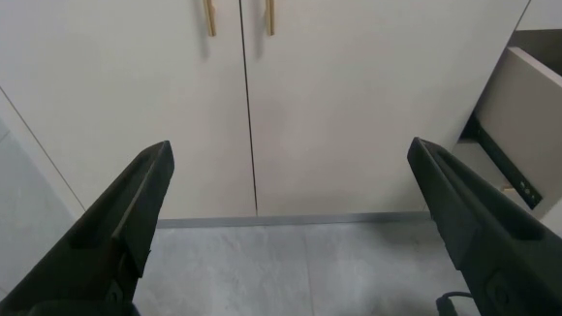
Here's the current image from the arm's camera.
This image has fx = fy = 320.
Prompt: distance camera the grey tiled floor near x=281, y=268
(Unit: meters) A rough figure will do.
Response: roughly 0.78 meters

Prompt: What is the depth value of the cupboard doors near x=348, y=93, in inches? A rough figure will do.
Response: roughly 21 inches

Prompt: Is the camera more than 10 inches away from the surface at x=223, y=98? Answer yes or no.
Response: yes

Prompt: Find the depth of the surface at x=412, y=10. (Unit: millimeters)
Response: roughly 450 millimeters

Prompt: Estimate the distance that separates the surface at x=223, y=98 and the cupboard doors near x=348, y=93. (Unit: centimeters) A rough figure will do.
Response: roughly 21 centimeters

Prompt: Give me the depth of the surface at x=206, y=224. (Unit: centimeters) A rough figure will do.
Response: roughly 85 centimeters

